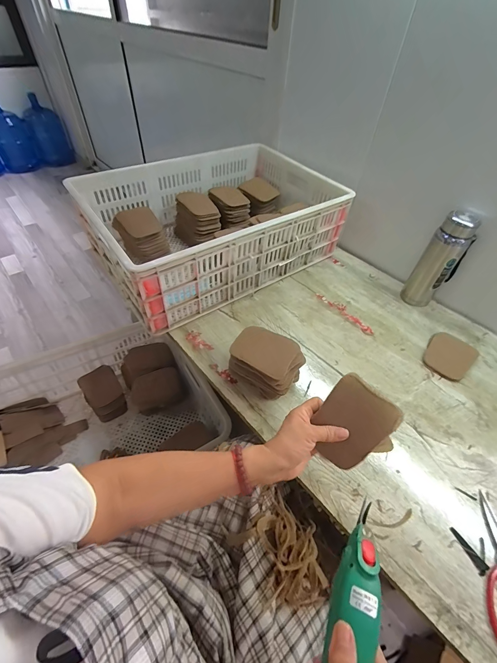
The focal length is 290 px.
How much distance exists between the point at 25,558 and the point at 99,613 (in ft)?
0.25

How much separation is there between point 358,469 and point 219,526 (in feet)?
0.80

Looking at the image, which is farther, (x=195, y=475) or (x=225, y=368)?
(x=225, y=368)

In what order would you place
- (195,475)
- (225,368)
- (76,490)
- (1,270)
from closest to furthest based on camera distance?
(76,490) < (195,475) < (225,368) < (1,270)

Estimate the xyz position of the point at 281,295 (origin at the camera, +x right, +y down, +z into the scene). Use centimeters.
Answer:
(8.6, -9.4, 76.4)

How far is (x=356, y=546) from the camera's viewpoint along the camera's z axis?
1.017 feet

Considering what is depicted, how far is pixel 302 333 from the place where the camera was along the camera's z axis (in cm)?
67.8

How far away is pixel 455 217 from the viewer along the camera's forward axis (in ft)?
2.05

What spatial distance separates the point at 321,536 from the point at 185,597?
0.26 meters

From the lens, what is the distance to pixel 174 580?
0.34m

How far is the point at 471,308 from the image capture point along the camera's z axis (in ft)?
2.37

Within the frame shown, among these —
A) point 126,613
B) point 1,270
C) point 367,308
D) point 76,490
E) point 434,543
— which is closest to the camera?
point 126,613

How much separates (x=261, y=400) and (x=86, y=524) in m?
0.34

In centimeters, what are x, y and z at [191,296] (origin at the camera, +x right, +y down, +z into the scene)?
(-12.4, -7.6, 63.3)

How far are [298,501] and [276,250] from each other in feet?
1.78

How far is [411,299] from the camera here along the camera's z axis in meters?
0.77

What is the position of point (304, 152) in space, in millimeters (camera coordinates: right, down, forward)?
(181, -586, 953)

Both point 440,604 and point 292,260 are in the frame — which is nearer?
point 440,604

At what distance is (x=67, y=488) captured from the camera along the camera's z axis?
261 millimetres

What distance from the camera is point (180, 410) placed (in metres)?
0.90

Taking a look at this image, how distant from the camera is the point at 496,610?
0.38 meters

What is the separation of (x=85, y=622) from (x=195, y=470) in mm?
201

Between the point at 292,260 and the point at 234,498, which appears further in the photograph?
the point at 292,260
